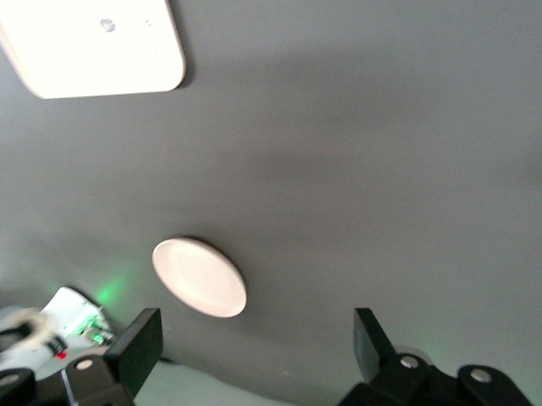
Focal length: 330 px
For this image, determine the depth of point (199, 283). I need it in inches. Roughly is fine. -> The camera is 26in from point (199, 283).
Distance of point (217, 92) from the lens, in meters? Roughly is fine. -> That's 0.39m.
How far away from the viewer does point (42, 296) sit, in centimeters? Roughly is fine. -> Roughly 110cm.
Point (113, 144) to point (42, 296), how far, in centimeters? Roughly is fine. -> I'd say 88cm.
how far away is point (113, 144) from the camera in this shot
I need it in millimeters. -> It's about 516mm away.
